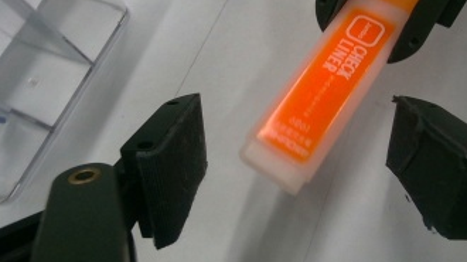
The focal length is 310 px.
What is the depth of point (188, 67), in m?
0.170
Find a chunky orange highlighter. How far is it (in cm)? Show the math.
Pixel: (293, 138)
Edges: (311, 54), (367, 90)
Apparent size = √((367 - 311)² + (90 - 54)²) = 67 px
True size ≈ 2.3 cm
Distance = focal length · true size / apparent size = 310 · 2.3 / 67 = 10.6 cm
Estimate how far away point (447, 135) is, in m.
0.078
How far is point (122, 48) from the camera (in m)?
0.176
